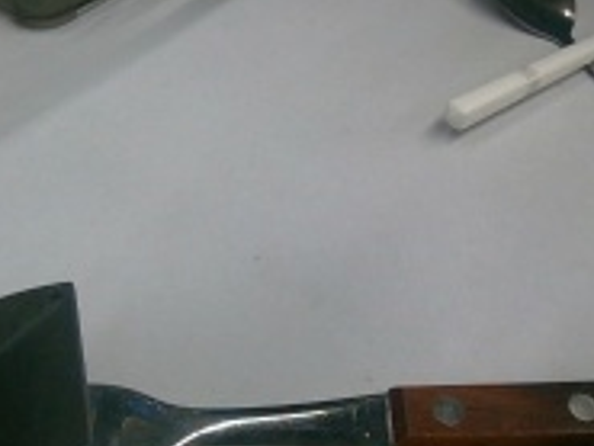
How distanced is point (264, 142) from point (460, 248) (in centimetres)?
6.0

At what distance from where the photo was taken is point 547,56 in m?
0.224

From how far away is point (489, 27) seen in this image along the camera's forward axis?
0.233 m

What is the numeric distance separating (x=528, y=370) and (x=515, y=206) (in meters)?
0.049

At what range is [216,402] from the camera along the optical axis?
13.9 centimetres

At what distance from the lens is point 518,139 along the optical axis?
0.196m

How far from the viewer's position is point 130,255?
0.164 metres

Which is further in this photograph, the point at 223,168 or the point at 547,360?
the point at 223,168

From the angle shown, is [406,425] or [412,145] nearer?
[406,425]

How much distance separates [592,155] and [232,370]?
0.391 ft

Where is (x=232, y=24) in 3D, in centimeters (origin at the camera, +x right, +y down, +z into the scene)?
(-2.0, -6.3, 22.7)

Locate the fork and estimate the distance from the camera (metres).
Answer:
[322,421], 0.132 metres

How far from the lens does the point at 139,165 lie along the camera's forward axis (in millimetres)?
183

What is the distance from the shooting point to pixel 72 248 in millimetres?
165

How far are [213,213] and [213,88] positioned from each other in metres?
0.049

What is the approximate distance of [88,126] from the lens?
19.2cm

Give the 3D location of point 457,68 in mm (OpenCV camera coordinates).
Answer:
(51, -48, 217)

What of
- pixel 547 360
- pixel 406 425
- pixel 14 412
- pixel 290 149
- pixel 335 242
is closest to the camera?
pixel 14 412
